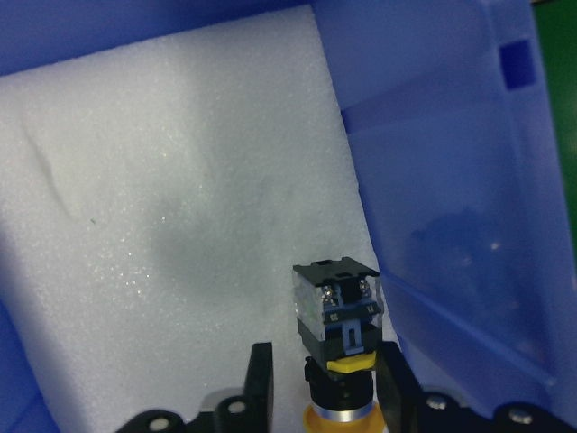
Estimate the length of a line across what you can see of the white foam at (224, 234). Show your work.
Actual size ≈ 16.3 cm
Edges: (11, 283), (360, 204)
Size in pixels = sqrt((360 - 11)^2 + (283 - 204)^2) = 358 px
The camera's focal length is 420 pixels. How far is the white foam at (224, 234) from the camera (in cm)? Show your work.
Depth = focal length * actual size / size in pixels = 420 * 16.3 / 358 = 19.1 cm
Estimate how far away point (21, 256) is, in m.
0.183
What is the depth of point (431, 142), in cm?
13.3
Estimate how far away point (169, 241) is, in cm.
19.3
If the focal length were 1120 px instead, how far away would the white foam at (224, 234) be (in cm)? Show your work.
Depth = focal length * actual size / size in pixels = 1120 * 16.3 / 358 = 51.0 cm
